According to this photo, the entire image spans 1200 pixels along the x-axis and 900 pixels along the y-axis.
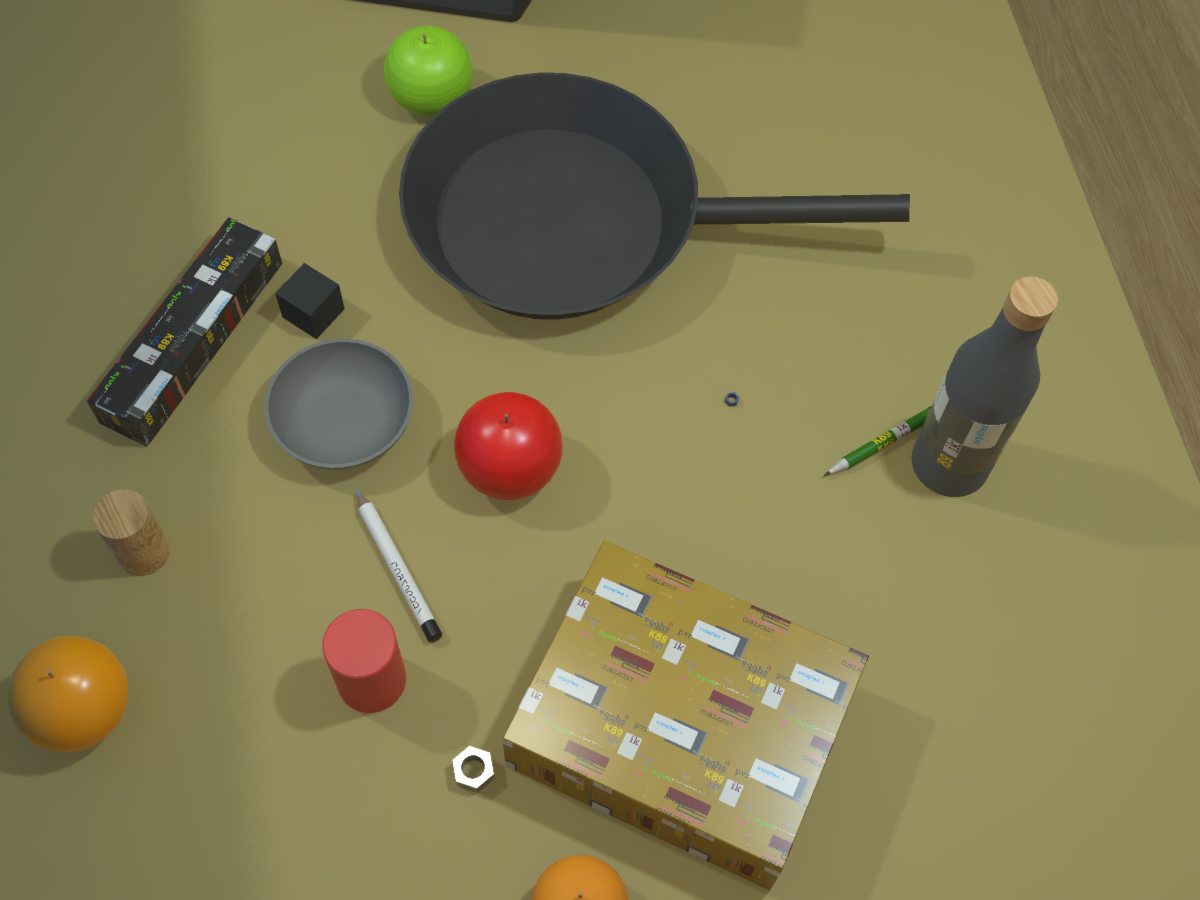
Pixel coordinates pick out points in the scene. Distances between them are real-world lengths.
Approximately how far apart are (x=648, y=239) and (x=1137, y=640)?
0.490 m

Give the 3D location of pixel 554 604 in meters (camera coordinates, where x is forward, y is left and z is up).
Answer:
(1.103, 0.033, -0.112)

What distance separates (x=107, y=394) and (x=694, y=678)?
1.597 feet

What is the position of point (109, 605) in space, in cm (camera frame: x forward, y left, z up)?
(109.4, 35.3, -11.2)

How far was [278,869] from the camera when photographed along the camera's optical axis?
3.319 feet

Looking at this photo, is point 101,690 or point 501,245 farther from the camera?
point 501,245

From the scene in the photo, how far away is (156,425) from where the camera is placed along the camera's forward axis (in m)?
1.151

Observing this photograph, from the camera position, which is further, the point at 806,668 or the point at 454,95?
the point at 454,95

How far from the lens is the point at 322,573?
111.0 cm

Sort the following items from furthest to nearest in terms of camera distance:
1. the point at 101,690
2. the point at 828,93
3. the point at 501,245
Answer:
1. the point at 828,93
2. the point at 501,245
3. the point at 101,690

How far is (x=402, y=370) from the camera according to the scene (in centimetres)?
115.5

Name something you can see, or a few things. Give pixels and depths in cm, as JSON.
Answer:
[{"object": "pen", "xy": [880, 442], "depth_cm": 115.9}]

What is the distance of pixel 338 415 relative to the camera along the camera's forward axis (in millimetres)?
1165

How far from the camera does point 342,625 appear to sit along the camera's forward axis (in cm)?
101.1

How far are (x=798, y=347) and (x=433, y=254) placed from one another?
30.0cm

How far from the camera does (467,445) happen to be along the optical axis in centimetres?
109.1

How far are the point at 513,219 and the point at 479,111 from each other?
100 millimetres

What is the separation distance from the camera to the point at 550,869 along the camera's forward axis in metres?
0.973
